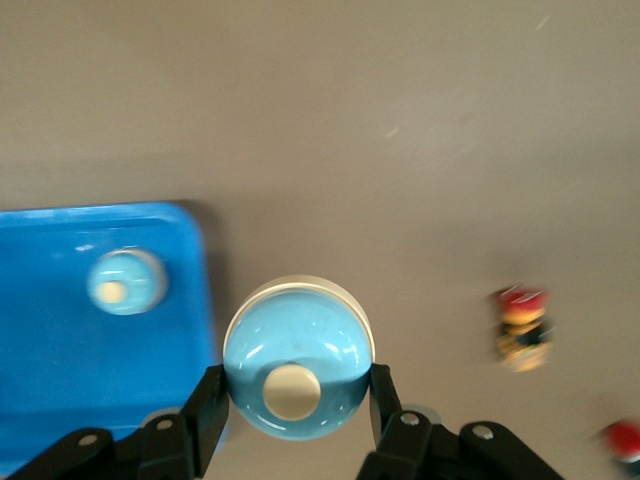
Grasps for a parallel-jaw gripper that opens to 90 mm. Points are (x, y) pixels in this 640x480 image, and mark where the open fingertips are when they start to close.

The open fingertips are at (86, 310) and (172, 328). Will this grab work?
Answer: No

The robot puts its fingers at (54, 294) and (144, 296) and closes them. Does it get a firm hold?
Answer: No

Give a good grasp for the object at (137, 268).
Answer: [[107, 245], [159, 316]]

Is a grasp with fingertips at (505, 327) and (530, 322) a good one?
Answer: No

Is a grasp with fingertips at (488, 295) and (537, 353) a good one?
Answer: Yes

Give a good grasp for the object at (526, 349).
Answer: [[491, 329], [544, 321]]

